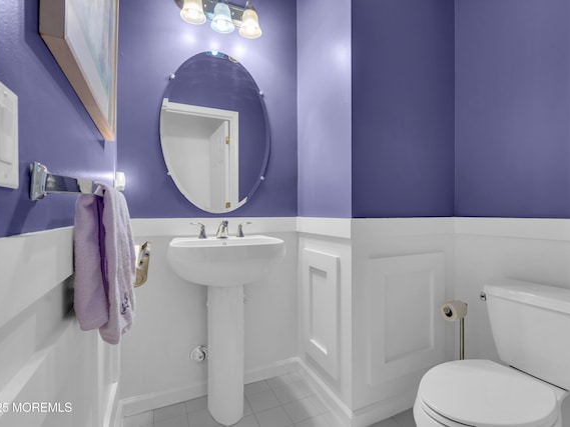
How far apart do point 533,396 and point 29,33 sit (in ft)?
5.12

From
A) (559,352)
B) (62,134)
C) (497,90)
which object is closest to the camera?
(62,134)

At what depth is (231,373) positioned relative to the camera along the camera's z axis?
1449mm

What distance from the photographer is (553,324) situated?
3.45ft

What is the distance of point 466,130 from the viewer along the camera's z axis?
163 cm

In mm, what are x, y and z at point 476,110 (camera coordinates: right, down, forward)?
(1059, -570, 1579)

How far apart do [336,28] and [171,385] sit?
2.10 meters

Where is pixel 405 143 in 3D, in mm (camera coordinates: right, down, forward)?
(644, -375, 1537)

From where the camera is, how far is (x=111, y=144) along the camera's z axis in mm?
1323

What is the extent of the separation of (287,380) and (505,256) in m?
1.41

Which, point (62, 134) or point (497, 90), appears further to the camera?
point (497, 90)

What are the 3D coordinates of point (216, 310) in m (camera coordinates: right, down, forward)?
(-0.34, 0.49, 1.47)

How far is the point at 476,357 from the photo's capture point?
5.10ft

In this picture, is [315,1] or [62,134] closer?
[62,134]

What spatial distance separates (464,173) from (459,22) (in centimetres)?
89

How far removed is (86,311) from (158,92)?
135 cm

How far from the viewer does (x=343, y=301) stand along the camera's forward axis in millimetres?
1441

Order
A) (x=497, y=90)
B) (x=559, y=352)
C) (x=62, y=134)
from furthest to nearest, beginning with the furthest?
(x=497, y=90)
(x=559, y=352)
(x=62, y=134)

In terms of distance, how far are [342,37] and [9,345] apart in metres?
1.64

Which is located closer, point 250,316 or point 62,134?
point 62,134

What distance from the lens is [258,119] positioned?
181cm

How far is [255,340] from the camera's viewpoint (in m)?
1.79

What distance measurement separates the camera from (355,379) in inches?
54.3
